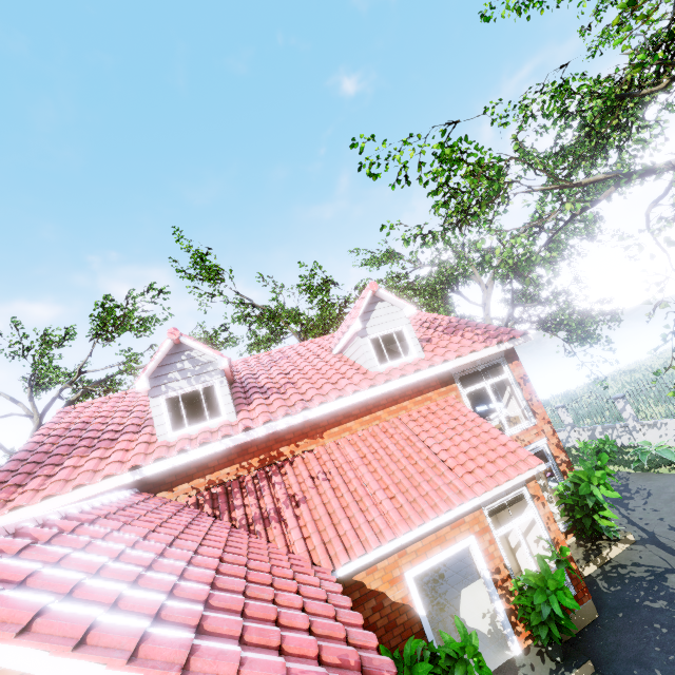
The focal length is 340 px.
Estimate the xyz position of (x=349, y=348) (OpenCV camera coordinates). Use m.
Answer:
(0.41, 0.38, 11.54)

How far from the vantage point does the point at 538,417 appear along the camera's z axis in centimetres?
1110

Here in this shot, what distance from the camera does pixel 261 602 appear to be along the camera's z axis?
4.04 metres

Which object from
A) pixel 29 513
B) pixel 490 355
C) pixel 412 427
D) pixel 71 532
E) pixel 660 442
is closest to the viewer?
pixel 71 532

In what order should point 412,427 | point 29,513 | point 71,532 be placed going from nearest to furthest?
point 71,532
point 29,513
point 412,427

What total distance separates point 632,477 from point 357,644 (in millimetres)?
14912

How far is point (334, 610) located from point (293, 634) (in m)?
1.20

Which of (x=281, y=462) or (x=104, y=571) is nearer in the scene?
(x=104, y=571)

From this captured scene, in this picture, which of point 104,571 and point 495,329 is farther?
point 495,329

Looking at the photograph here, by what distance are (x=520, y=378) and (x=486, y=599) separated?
6.48 m

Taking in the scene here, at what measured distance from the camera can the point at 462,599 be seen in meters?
9.05

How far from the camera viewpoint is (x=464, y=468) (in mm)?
7973

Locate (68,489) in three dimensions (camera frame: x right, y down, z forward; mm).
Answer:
(-5726, 3239, 7172)

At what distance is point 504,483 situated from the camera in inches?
298

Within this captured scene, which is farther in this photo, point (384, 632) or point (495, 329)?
point (495, 329)

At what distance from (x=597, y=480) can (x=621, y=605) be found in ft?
8.66

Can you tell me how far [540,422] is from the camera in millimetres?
11055

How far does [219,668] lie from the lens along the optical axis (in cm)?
256

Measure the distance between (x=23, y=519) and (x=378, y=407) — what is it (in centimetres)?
771

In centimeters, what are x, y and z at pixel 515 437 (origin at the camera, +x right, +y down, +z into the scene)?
(562, 315, 1067)

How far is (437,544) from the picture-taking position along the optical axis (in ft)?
23.3

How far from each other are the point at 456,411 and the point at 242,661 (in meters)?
8.35

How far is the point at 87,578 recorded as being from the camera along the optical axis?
3.30m
